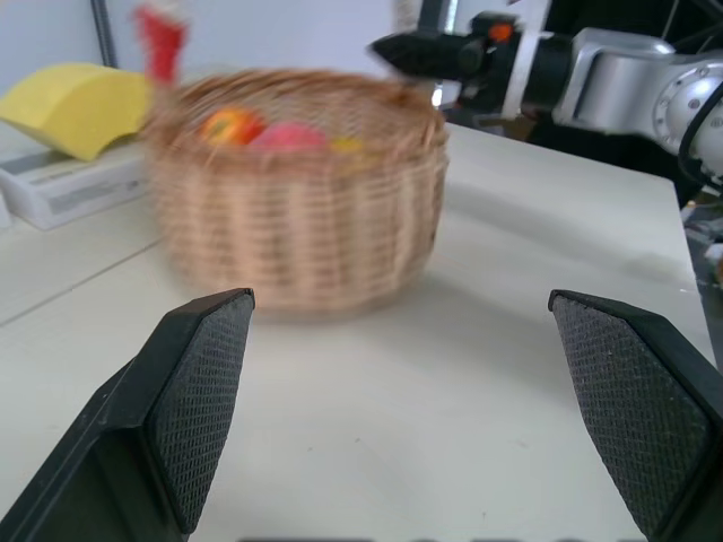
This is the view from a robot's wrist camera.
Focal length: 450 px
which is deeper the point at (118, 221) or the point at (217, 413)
The point at (118, 221)
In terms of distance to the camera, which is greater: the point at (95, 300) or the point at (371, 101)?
The point at (371, 101)
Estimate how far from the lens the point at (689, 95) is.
Around 244 millimetres
